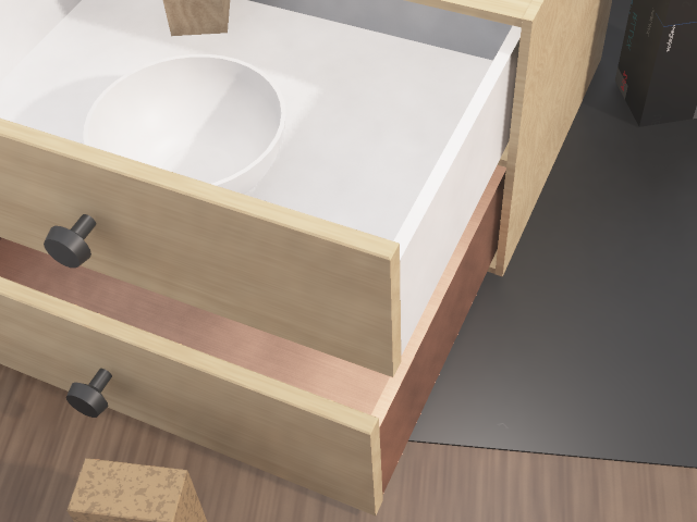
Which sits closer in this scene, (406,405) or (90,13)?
(406,405)

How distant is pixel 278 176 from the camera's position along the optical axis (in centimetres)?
66.8

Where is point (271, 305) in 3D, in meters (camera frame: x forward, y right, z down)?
(0.561, -0.044, 0.025)

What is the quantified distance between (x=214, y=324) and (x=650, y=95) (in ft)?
1.366

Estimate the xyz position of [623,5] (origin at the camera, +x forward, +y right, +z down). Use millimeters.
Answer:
(972, 273, -253)

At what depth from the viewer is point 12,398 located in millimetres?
719

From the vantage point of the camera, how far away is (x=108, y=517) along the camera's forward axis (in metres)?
0.567

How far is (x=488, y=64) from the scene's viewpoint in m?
0.731

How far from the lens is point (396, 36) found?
756mm

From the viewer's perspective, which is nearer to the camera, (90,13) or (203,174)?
(203,174)

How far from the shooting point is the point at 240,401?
59.5cm

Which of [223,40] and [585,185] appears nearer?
[223,40]

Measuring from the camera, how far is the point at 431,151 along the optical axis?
67.6cm

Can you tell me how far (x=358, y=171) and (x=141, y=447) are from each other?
24.7cm

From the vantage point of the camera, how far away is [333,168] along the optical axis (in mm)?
671

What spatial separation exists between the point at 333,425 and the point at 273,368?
155 millimetres

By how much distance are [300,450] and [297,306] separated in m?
0.111

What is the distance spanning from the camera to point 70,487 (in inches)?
26.44

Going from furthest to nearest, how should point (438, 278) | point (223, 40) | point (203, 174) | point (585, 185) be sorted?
point (585, 185), point (223, 40), point (203, 174), point (438, 278)

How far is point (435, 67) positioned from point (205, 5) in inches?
7.18

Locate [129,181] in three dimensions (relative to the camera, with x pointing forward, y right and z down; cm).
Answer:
(52.9, -11.8, -4.3)

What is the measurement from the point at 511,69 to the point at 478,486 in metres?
0.276

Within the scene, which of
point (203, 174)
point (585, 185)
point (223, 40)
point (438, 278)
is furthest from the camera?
point (585, 185)
